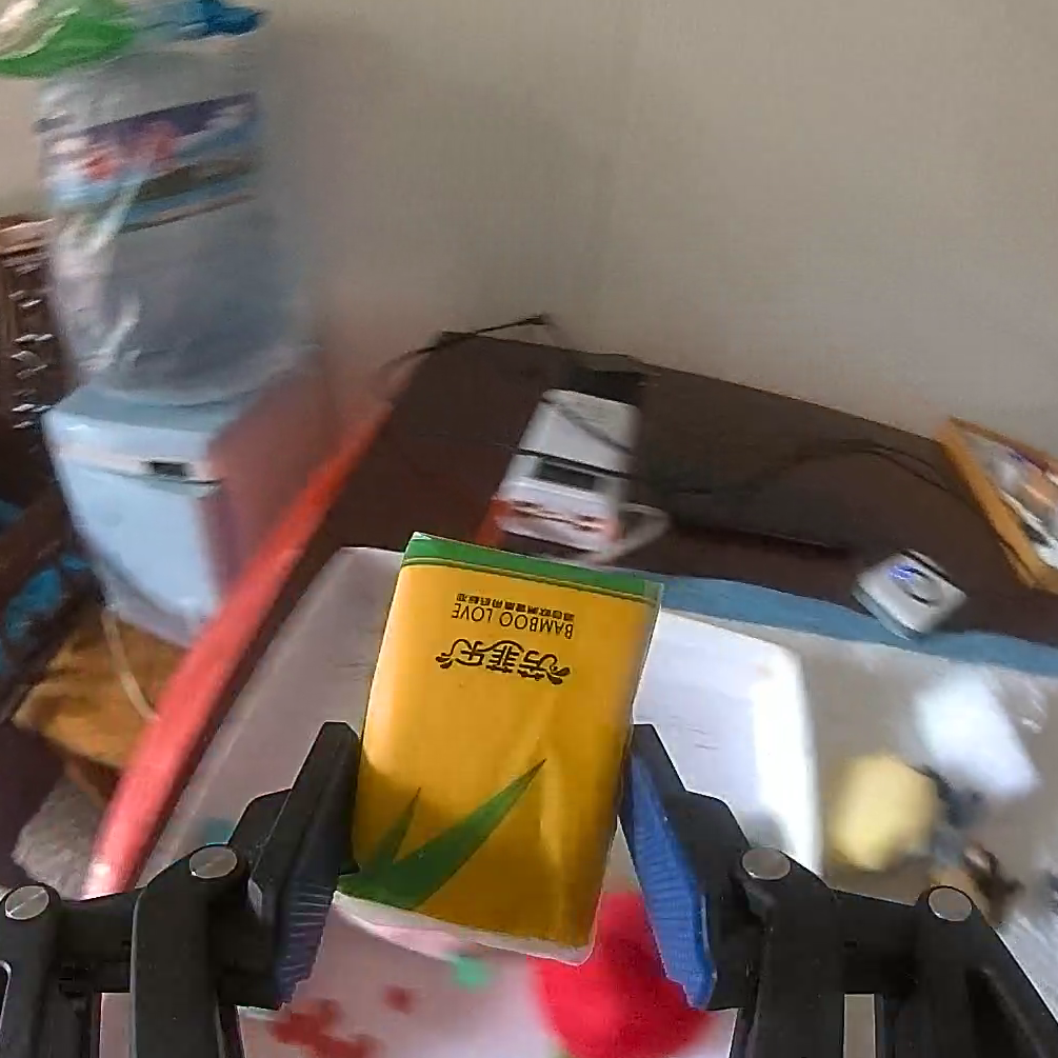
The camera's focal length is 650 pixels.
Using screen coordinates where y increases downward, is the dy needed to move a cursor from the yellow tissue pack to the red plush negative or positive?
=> Positive.
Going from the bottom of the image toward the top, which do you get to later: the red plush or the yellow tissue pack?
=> The yellow tissue pack.
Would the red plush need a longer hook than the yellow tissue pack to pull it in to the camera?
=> Yes.
